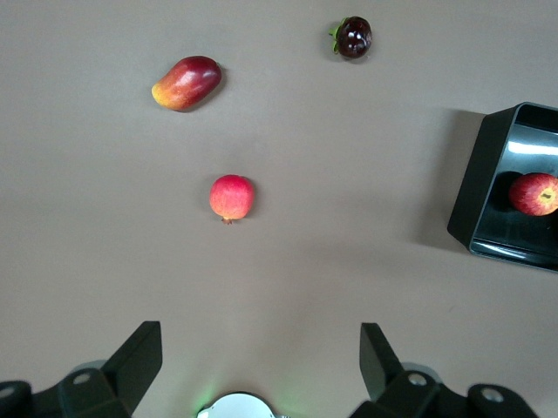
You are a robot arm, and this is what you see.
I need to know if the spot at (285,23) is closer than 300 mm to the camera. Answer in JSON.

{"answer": false}

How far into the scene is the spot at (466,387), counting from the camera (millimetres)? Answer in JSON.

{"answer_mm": 706}

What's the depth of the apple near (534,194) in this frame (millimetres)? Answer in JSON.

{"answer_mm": 552}

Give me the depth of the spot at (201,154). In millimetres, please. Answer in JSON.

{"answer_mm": 622}

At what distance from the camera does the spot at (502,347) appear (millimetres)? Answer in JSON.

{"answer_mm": 686}

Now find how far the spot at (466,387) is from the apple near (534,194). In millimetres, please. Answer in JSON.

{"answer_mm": 428}

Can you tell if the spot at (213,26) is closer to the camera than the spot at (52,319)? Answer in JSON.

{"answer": true}

